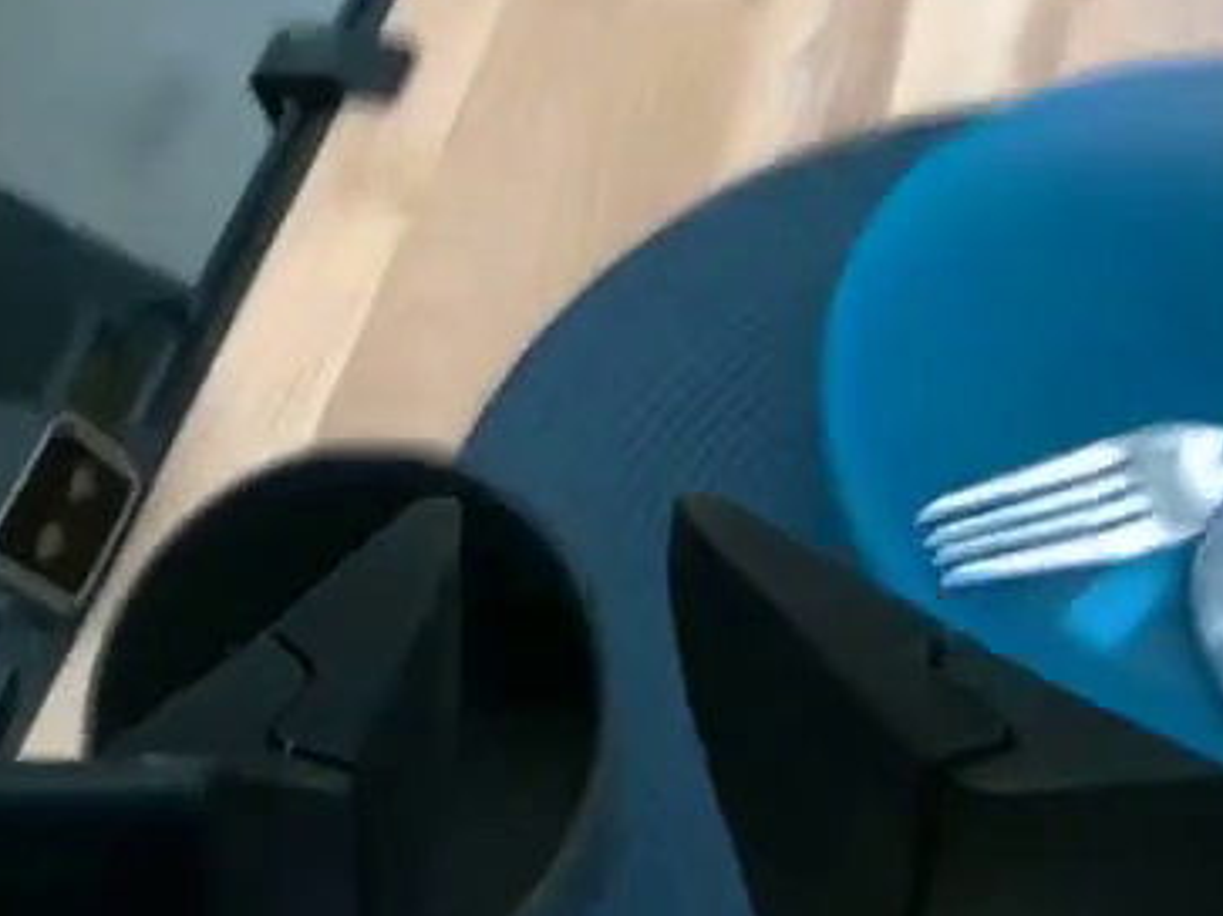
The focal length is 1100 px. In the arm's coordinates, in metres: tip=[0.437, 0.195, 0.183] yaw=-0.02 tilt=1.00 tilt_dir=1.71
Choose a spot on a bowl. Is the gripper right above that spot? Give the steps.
Bowl: pixel (1126, 378)
Going straight down, the gripper lands at: (681, 862)
Offset right in the image: about 0.124 m
Offset up in the image: about 0.106 m
Image right, in the arm's axes = (cos(yaw), sin(yaw)) = (cos(-0.02), sin(-0.02)) = (1.000, -0.020)
Image up, in the arm's axes = (-sin(yaw), cos(yaw)) = (0.020, 1.000)
Move = offset right * image right + offset up * image up = 0.124 * (1.000, -0.020) + 0.106 * (0.020, 1.000) = (0.126, 0.104) m
New position = tip + move = (0.437, 0.195) + (0.126, 0.104) = (0.563, 0.299) m
Length of the move = sqrt(0.126^2 + 0.104^2) = 0.163 m
Lined up (within 0.02 m)? 0.163 >= 0.02, so no
